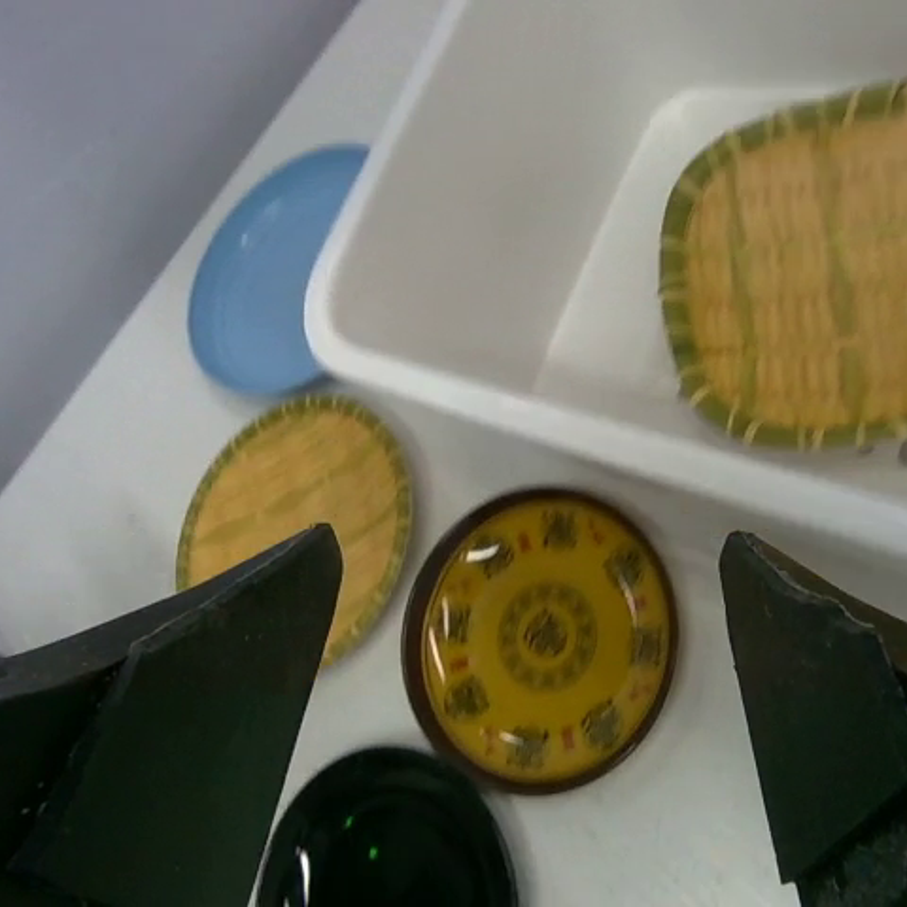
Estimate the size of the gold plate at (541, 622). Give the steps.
Actual size ~ 14.7 cm
Opposite edges: (474, 772), (608, 505)
Apparent size = sqrt((608 - 474)**2 + (772 - 505)**2) = 299 px
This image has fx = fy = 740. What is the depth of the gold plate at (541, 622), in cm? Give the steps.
Depth = focal length * actual size / apparent size = 740 * 14.7 / 299 = 36.4 cm
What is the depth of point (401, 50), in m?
0.590
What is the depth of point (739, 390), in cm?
32.3
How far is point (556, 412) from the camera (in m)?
0.224
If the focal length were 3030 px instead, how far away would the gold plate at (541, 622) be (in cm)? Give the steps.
Depth = focal length * actual size / apparent size = 3030 * 14.7 / 299 = 149.0 cm
